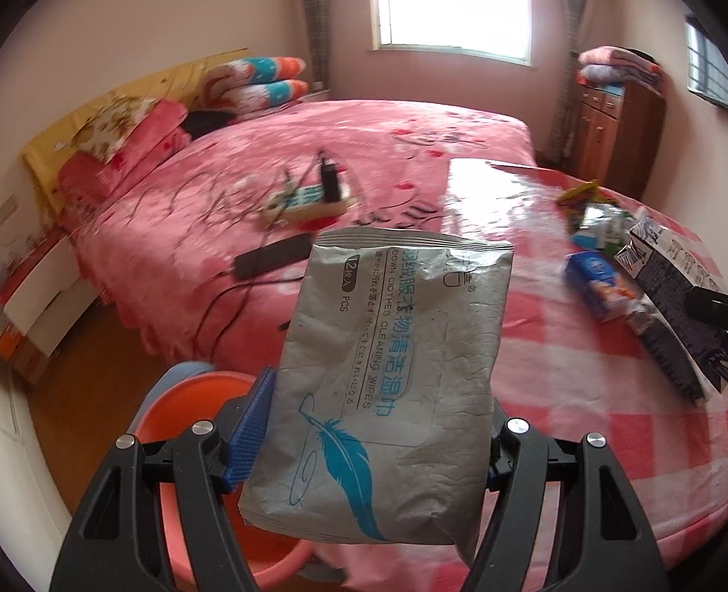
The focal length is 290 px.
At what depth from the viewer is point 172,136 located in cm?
106.7

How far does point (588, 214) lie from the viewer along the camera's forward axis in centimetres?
28.1

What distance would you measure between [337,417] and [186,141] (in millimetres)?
1671

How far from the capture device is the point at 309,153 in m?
0.803

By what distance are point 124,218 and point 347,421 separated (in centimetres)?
101.3

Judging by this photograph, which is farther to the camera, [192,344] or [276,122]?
[276,122]

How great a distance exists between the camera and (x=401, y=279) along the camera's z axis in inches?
4.32

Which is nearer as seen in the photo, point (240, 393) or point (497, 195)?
point (240, 393)

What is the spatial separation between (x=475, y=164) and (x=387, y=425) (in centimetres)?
48.7

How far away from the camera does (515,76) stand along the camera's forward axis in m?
1.652

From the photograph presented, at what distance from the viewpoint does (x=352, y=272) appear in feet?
0.392

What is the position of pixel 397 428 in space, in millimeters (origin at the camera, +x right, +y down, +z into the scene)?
(10, 39, 78)

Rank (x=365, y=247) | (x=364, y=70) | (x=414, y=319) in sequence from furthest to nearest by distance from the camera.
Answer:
(x=364, y=70)
(x=365, y=247)
(x=414, y=319)

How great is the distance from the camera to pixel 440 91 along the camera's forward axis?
2.048 meters

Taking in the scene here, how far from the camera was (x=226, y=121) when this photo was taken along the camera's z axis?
140.3 cm

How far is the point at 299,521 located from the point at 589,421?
7.73 inches

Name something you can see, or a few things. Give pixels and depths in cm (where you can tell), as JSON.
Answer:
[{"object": "blue packet", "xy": [596, 279], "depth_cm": 20.3}, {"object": "orange basin", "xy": [189, 407], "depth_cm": 26.3}, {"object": "pink bed", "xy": [364, 142], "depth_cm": 82.4}, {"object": "wooden cabinet", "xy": [615, 128]}, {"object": "red-checked cloth", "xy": [577, 364], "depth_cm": 17.7}, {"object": "phone", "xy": [270, 260], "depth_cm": 44.1}]

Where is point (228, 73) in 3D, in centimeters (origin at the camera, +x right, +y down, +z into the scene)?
(-81.6, -134.9, 122.7)
